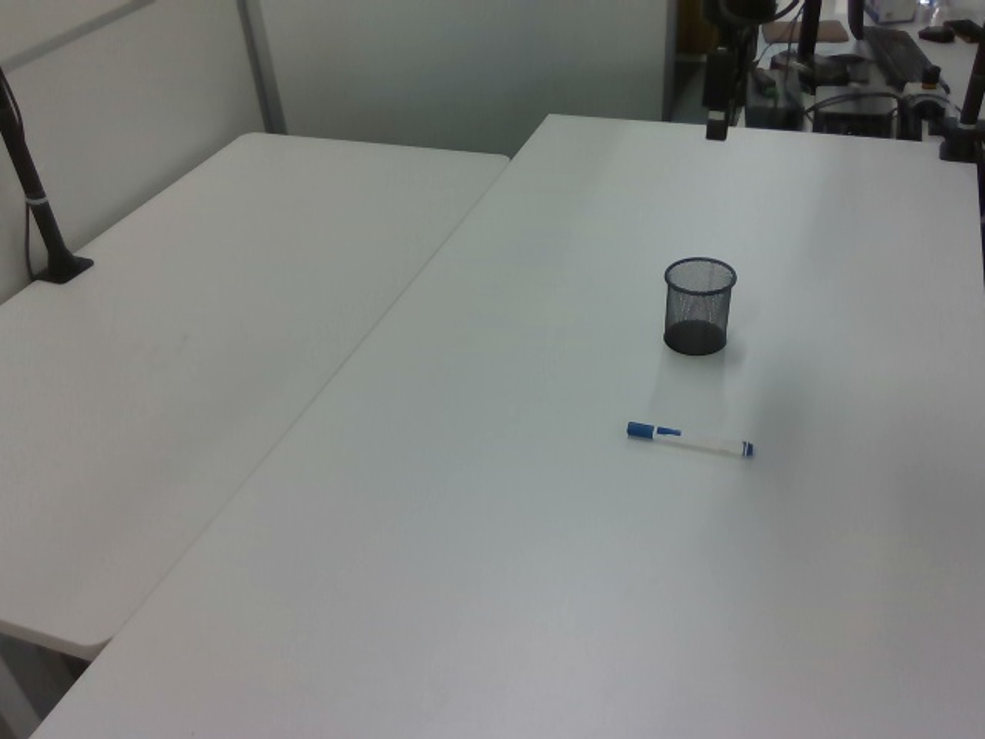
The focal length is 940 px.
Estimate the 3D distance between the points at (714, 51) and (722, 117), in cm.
7.3
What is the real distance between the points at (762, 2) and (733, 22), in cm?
3.2
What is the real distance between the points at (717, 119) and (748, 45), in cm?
7.8
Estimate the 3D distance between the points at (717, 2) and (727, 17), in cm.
1.8
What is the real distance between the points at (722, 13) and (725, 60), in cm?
5.0
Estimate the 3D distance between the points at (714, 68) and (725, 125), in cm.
7.1
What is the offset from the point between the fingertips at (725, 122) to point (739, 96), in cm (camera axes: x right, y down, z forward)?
2.1, -3.5, 2.1
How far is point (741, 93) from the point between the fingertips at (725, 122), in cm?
4.7
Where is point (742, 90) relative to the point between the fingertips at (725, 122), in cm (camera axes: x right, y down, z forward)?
2.3, -4.0, 1.6
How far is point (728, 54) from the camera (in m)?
0.926
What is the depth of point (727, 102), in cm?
95.0
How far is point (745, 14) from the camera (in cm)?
92.9
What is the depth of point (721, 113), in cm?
97.5
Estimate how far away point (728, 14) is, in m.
0.932
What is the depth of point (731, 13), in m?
0.930
